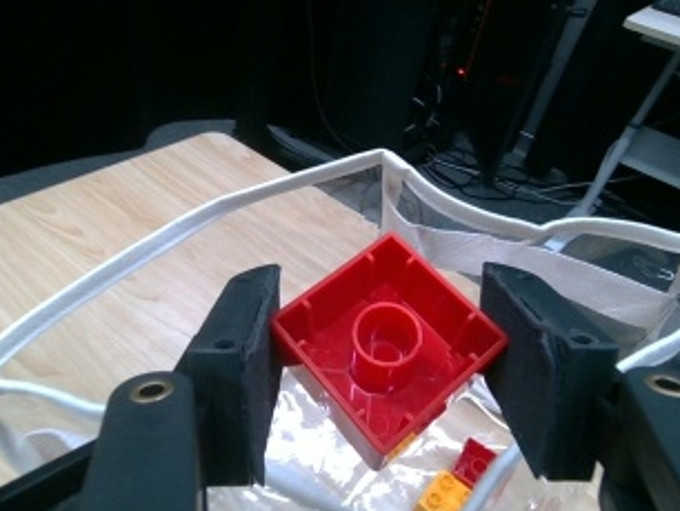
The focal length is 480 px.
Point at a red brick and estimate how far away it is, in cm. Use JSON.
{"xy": [387, 343], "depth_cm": 10.1}
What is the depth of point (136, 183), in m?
0.540
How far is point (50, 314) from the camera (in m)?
0.206
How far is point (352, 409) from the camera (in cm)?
8.3
